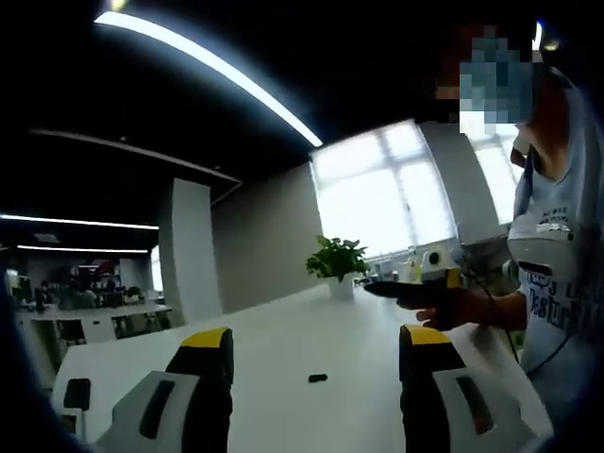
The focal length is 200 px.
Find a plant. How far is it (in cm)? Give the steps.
Position in the image: (338, 259)
Endpoints: (311, 255), (366, 263)
Apparent size = √((366 − 311)² + (263 − 255)²) = 56 px
Actual size ≈ 31.8 cm
Depth = focal length × actual size ÷ apparent size = 200 × 31.8 ÷ 56 = 113.6 cm
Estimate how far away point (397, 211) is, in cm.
227.2
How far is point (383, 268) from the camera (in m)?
0.92
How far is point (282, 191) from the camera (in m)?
3.00
